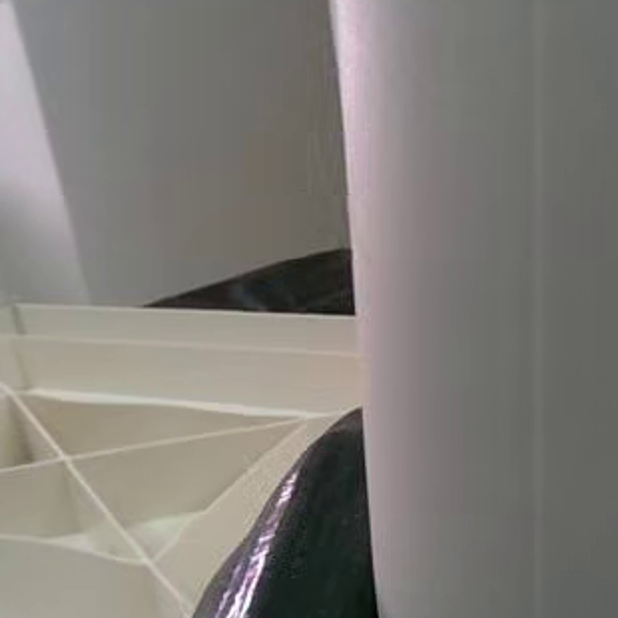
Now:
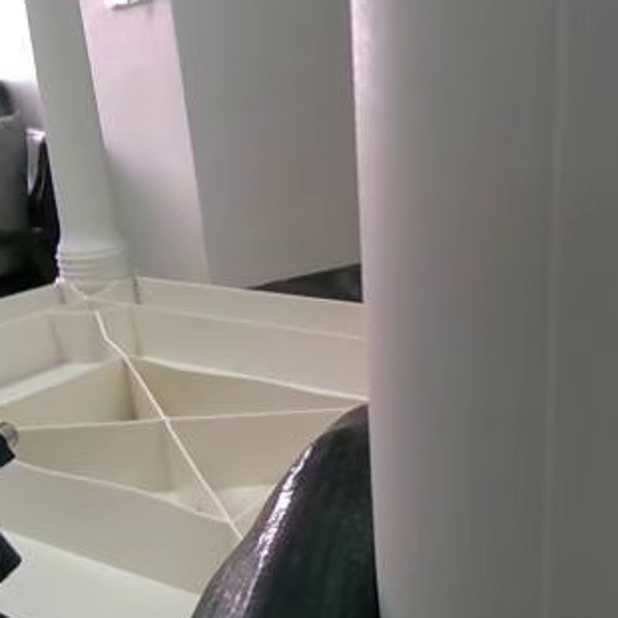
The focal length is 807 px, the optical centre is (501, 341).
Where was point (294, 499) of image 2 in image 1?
on the gripper
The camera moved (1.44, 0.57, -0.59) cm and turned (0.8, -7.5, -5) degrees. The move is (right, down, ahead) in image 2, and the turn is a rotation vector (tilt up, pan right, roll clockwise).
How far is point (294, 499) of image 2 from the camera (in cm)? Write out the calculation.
Match in image 1: it moves with the camera, so can't triangulate
Depth by eye ≈ 6.3 cm
